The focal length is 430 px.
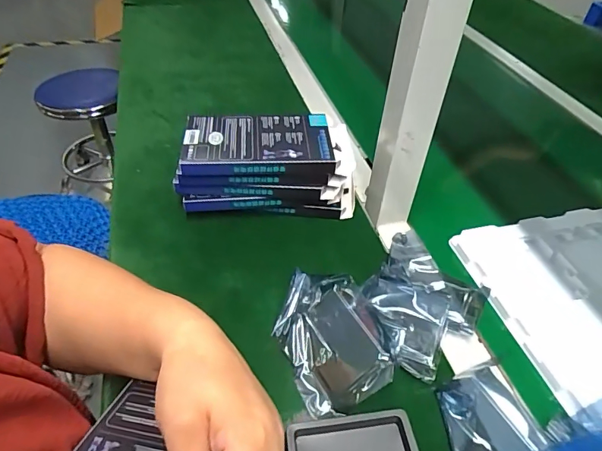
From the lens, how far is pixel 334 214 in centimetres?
51.7

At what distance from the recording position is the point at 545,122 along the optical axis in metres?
0.744

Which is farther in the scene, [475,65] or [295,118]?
[475,65]

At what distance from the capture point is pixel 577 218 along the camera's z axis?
20.80 inches

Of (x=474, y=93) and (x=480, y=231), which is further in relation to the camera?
(x=474, y=93)

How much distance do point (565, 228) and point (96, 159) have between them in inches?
67.06

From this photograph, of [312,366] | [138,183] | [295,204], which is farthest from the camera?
[138,183]

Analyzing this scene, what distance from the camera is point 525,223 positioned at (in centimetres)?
51.9

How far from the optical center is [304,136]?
0.488 meters

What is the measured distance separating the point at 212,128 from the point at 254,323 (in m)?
0.229

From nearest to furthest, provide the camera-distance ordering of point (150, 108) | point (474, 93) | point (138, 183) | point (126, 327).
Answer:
1. point (126, 327)
2. point (138, 183)
3. point (150, 108)
4. point (474, 93)

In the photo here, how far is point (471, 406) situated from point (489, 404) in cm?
1.6

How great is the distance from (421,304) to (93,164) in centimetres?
168.0

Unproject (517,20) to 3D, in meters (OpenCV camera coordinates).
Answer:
(0.492, -0.467, 0.964)

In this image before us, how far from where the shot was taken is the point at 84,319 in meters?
0.311

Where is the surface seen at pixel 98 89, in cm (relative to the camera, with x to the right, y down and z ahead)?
(-70.4, -47.3, 148.9)

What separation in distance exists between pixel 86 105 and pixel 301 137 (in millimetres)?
1216

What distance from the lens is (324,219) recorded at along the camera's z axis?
519mm

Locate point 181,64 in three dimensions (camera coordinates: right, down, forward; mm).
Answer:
(-229, -308, 816)

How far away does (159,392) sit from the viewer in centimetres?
23.0

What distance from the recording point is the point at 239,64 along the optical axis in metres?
0.815

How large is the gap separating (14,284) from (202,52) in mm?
671

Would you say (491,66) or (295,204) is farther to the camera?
(491,66)
